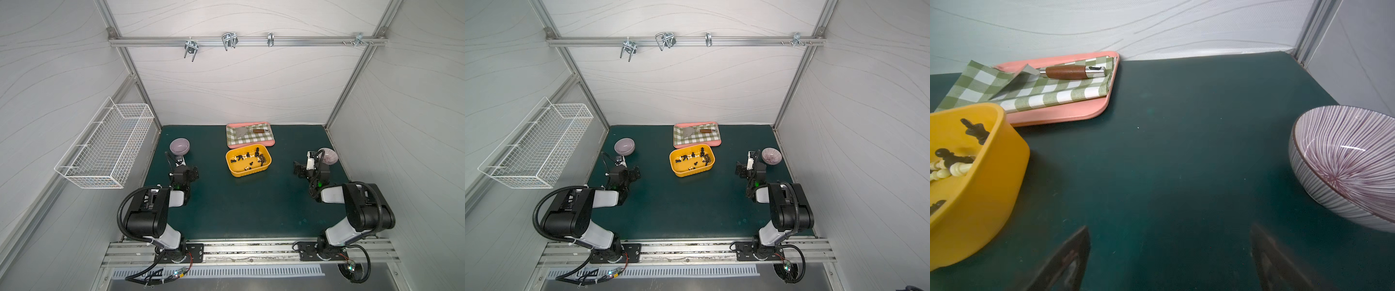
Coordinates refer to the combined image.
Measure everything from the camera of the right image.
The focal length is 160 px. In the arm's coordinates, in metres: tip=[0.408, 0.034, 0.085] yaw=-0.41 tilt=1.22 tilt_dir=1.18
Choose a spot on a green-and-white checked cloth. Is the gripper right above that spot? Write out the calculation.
Green-and-white checked cloth: pixel (1036, 93)
Going straight down, the gripper lands at: (1171, 262)
Gap right in the picture ≈ -0.261 m
Gap up in the picture ≈ 0.254 m
Picture right, in the arm's axes = (cos(yaw), sin(yaw)) = (cos(-0.41), sin(-0.41)) = (0.917, -0.399)
Picture up, in the arm's axes = (-sin(yaw), cos(yaw)) = (0.399, 0.917)
Move = gap right · picture right + gap up · picture up = -0.261 · (0.917, -0.399) + 0.254 · (0.399, 0.917) = (-0.138, 0.337) m
New position = tip + move = (0.408, 0.034) + (-0.138, 0.337) = (0.270, 0.371) m
Length of the move = √((-0.138)² + 0.337²) = 0.364 m
Lined up (within 0.02 m)? 0.364 ≥ 0.02, so no
